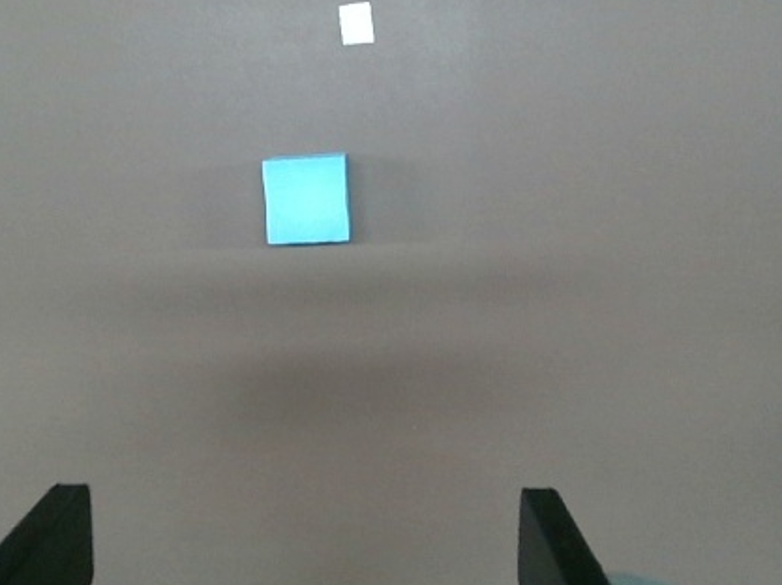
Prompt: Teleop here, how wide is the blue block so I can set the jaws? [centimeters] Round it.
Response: 6 cm.

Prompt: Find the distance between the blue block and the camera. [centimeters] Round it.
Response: 54 cm.

